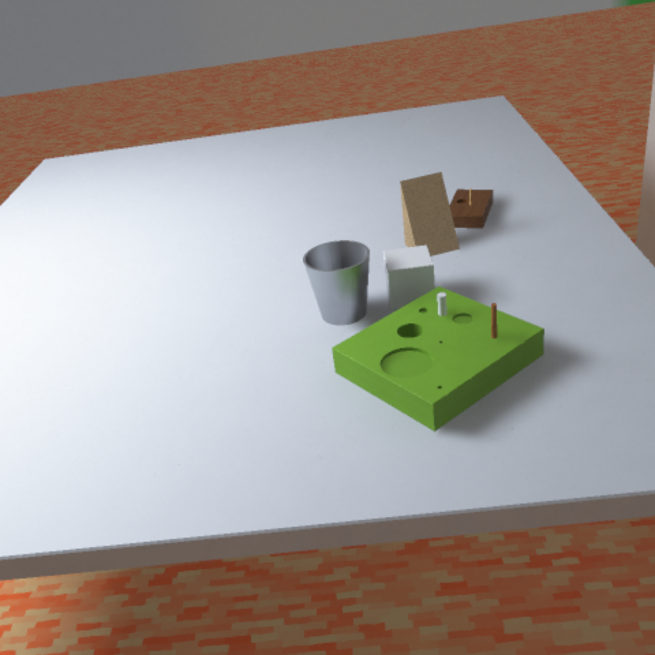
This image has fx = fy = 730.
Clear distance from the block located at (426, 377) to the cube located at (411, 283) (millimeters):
15 mm
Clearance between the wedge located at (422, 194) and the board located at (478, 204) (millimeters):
23 mm
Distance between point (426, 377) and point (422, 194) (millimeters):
366 mm
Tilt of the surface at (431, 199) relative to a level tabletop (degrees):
61 deg
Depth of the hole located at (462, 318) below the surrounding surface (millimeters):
3 mm
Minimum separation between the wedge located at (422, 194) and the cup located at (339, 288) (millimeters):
131 mm
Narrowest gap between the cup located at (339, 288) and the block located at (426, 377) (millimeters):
54 mm
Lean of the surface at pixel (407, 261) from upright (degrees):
89 deg
